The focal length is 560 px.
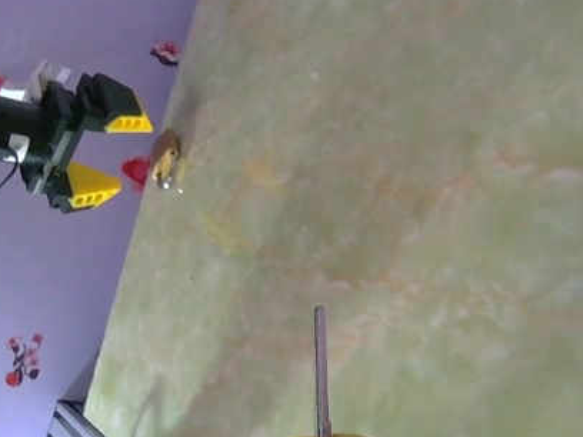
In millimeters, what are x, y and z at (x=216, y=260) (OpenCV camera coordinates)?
(-66, 38, 495)

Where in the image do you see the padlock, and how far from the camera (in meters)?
(167, 163), 0.626 meters

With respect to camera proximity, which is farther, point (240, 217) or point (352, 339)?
point (240, 217)

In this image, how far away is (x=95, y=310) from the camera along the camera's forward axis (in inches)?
29.47

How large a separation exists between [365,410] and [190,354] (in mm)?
217

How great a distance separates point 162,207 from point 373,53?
12.71 inches

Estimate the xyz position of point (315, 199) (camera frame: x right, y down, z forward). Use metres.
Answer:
(0.017, -0.014, 0.406)

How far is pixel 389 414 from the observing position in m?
0.294

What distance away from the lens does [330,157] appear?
0.405 meters

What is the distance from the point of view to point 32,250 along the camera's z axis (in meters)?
0.706

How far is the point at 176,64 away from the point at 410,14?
0.515 metres

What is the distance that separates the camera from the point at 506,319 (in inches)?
10.12

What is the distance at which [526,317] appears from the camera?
0.249 meters

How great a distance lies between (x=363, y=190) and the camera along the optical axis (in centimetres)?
36.6

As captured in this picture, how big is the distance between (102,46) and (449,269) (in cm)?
63.3

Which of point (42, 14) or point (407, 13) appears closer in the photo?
point (407, 13)

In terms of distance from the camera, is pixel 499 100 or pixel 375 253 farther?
pixel 375 253

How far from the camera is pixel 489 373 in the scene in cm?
25.5
